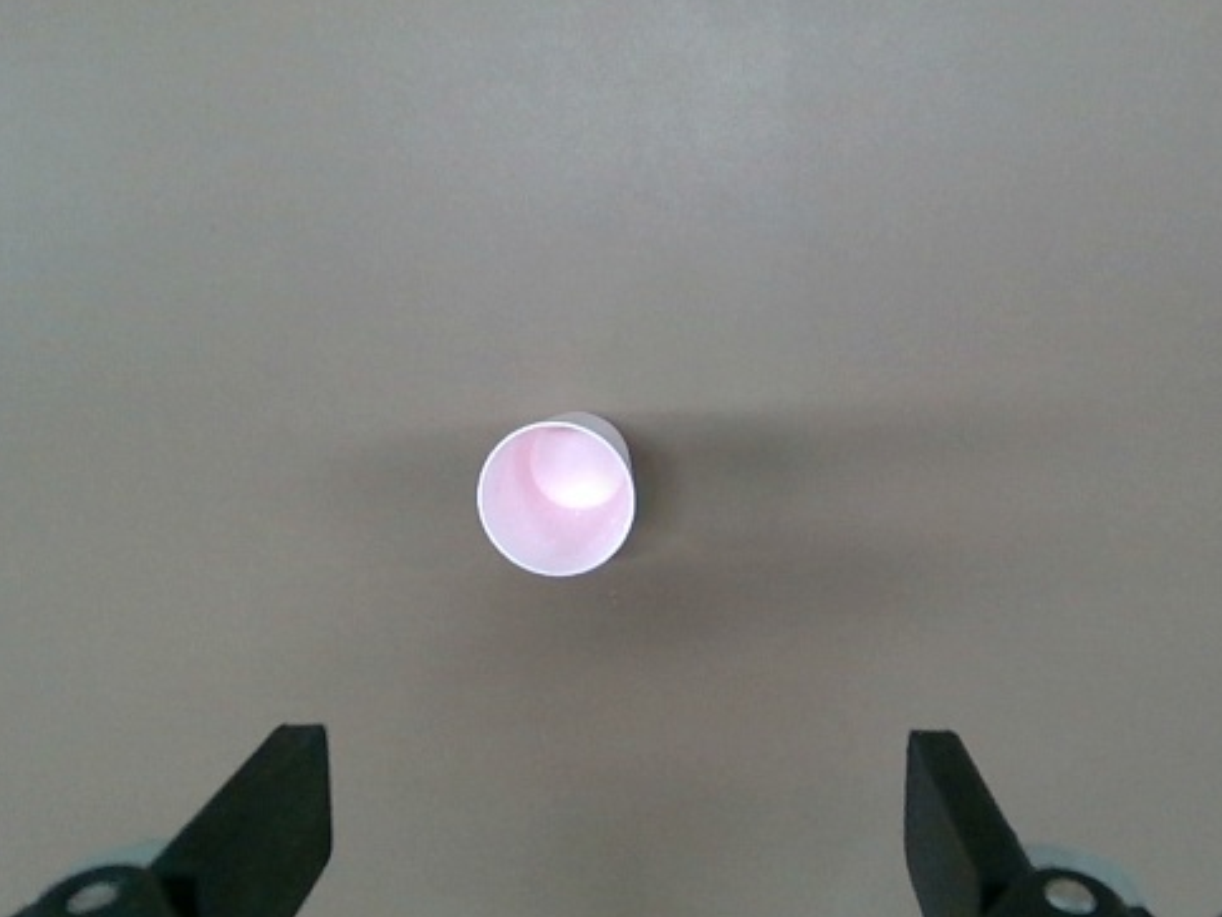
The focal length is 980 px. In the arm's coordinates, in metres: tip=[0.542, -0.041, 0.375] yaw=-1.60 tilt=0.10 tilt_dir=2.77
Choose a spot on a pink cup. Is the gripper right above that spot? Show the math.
Pink cup: at (556, 498)
Spot straight below the gripper: (688, 371)
Gap right in the image ~ -0.075 m
Gap up in the image ~ -0.069 m
Image right, in the arm's axes = (cos(yaw), sin(yaw)) = (cos(-1.60), sin(-1.60)) = (-0.029, -1.000)
Image up, in the arm's axes = (-sin(yaw), cos(yaw)) = (1.000, -0.029)
Move = gap right * image right + gap up * image up = -0.075 * (-0.029, -1.000) + (-0.069) * (1.000, -0.029) = (-0.067, 0.077) m
Goal = tip + move = (0.542, -0.041) + (-0.067, 0.077) = (0.475, 0.036) m
Length of the move = sqrt((-0.067)**2 + 0.077**2) = 0.102 m
Lined up (within 0.02 m)? 0.102 >= 0.02, so no
